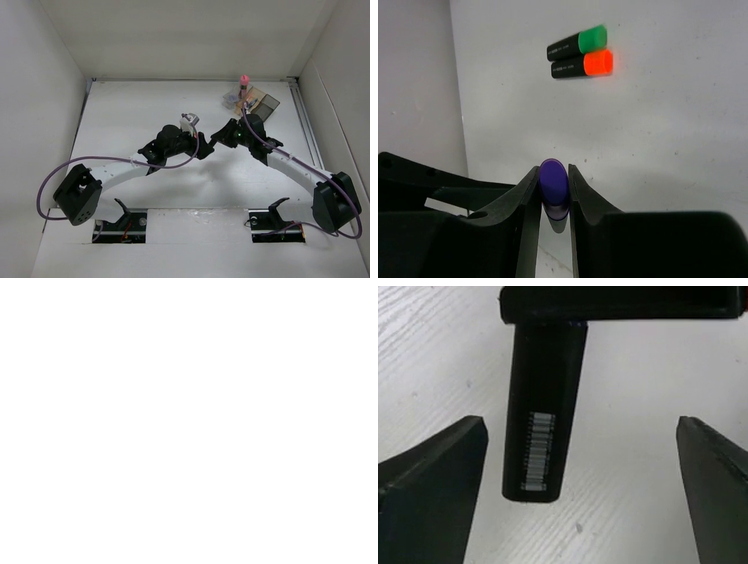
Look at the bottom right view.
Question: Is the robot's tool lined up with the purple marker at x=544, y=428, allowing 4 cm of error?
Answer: Yes

